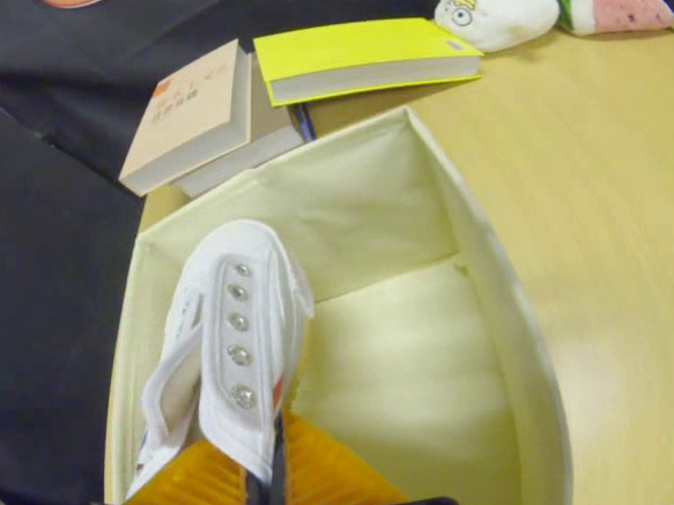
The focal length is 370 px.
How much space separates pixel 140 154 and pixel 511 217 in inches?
16.80

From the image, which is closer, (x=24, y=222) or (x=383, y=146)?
(x=383, y=146)

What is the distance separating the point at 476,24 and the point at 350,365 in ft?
1.564

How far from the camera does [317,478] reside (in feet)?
0.286

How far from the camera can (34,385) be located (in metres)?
0.532

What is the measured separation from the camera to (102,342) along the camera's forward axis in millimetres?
711

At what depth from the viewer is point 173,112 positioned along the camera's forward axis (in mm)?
433

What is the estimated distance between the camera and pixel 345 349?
30.6 centimetres

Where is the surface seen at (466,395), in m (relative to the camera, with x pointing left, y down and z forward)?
(-0.100, 0.118, 0.244)

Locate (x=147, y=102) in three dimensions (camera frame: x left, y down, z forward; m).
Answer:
(0.389, -0.379, 0.663)

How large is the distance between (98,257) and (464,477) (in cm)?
85.7

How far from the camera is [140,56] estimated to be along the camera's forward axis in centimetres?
56.1

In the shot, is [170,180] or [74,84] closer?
[170,180]

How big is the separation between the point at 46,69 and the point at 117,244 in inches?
20.53

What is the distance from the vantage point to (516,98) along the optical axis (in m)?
0.365

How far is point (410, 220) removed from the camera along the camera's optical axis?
260mm

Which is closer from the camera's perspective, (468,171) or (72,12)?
(468,171)

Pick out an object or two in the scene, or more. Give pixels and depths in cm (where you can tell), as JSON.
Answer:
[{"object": "pale wooden counter", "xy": [626, 217]}, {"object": "yellow book", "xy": [360, 56], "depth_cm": 38.2}, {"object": "white plush toy", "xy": [493, 7]}, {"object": "white sneaker", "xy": [231, 333]}, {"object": "open storage box", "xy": [510, 320]}]
